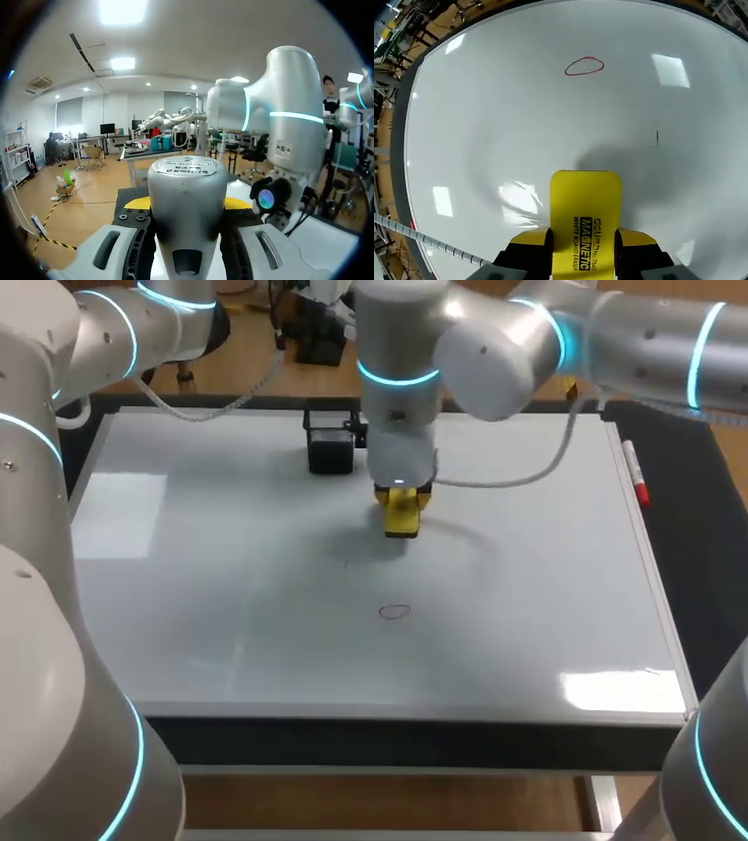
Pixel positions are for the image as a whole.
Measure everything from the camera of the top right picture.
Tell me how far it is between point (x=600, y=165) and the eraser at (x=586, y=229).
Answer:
7.2 cm
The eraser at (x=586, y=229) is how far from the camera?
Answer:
9.4 cm
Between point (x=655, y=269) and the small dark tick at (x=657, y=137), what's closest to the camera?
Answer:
Point (x=655, y=269)
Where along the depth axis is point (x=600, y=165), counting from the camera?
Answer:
15.3 cm
